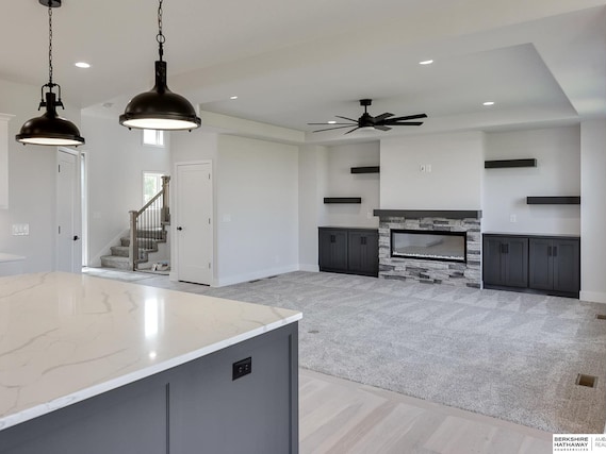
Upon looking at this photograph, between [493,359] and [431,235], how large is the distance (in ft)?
13.9

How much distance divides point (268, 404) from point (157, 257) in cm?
877

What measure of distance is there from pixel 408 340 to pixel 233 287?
12.0 feet

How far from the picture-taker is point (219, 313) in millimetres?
2196

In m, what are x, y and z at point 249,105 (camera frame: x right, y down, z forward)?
(-0.75, -1.71, 6.57)

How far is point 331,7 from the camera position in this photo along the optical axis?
3.26 meters

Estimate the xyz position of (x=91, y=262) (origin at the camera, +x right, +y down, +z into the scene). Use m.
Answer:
(-4.64, 0.77, 10.12)

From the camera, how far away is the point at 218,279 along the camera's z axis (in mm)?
7796

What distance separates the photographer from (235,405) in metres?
1.88

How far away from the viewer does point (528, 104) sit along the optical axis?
21.7 ft

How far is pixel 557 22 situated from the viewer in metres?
3.09

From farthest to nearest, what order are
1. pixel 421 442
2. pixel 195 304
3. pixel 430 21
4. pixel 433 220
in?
pixel 433 220 > pixel 430 21 > pixel 421 442 > pixel 195 304

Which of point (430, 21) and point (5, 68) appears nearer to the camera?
point (430, 21)

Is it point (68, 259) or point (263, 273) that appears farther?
point (263, 273)

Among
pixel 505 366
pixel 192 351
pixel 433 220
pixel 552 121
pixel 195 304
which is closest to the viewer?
pixel 192 351

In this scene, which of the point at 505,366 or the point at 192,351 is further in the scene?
the point at 505,366

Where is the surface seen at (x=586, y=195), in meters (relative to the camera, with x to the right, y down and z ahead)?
(4.03, -0.46, 6.80)

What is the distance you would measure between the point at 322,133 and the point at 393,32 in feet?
17.1

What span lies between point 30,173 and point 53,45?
1.81 meters

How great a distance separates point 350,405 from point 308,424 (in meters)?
0.42

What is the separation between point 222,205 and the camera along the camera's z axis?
7.81m

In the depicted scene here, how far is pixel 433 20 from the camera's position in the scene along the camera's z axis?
337 cm

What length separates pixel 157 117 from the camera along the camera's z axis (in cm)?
214
